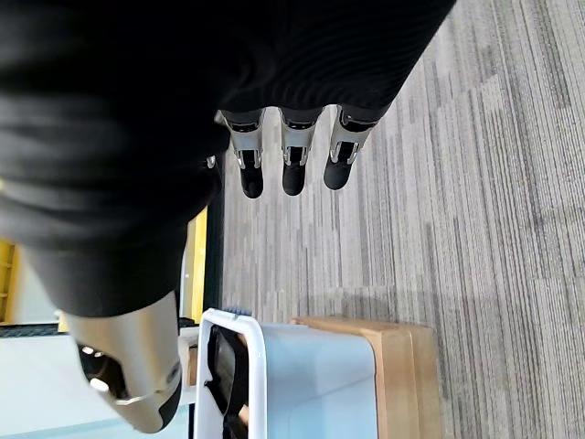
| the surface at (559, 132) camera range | 0.429 metres |
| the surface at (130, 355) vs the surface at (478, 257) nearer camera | the surface at (130, 355) |
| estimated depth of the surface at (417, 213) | 0.630 metres |
